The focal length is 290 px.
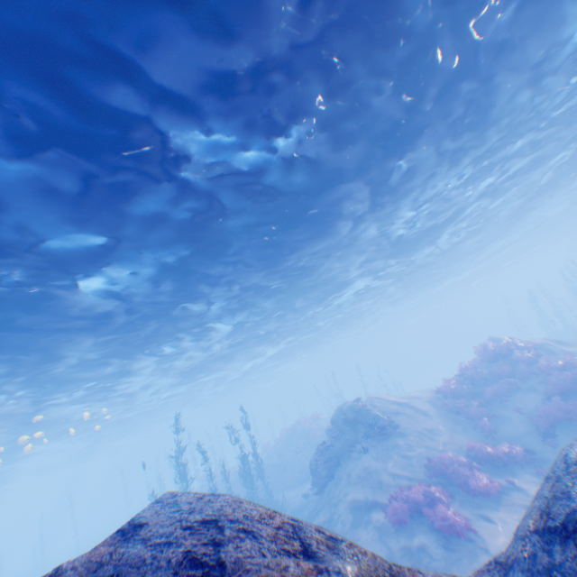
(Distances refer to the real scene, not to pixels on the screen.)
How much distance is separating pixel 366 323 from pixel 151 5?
45.1 meters

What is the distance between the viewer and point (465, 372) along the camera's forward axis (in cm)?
1831

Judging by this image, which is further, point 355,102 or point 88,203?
point 355,102

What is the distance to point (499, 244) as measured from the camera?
3403 centimetres

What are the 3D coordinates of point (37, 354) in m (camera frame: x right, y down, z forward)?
(-12.17, 3.21, 13.98)

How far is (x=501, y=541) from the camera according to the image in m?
8.91

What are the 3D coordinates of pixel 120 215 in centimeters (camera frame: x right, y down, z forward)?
(-509, -220, 873)

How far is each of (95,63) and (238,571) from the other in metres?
8.21

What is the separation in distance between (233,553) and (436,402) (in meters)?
17.4

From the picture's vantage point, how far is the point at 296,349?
137ft

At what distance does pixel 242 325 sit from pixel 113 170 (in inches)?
632

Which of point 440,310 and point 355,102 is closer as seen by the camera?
point 355,102

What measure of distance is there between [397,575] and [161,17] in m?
9.13

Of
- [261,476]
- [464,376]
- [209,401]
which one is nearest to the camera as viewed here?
[464,376]

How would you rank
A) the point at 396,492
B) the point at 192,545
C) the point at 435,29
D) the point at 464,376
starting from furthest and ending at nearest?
the point at 464,376 > the point at 396,492 > the point at 435,29 > the point at 192,545

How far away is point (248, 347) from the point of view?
29422 mm

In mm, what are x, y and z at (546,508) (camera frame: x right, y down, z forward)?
(3592, 3053, 4012)

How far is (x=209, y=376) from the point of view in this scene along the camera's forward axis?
34.2m

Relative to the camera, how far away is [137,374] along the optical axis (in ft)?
74.8

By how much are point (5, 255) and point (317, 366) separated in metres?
76.2

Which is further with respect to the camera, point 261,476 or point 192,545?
point 261,476

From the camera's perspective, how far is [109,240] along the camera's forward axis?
9414mm

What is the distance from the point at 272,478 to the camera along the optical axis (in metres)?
26.8
